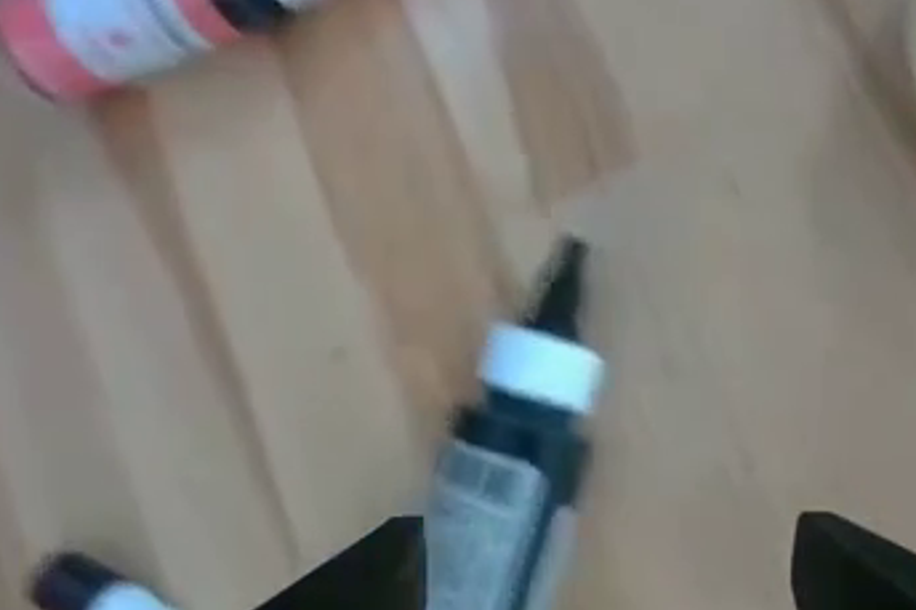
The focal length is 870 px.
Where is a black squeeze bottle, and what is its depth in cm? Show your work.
Pixel: (512, 462)
Edges: (436, 477), (572, 503)
Apparent span = sqrt((572 - 436)^2 + (503 - 477)^2) = 138 px
Real span ≈ 3.1 cm
Distance = focal length * real span / apparent span = 870 * 3.1 / 138 = 19.5 cm
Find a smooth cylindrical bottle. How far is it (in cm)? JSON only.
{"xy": [129, 9], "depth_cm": 23.4}
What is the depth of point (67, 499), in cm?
26.5
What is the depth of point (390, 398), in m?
0.237
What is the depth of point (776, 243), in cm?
21.0
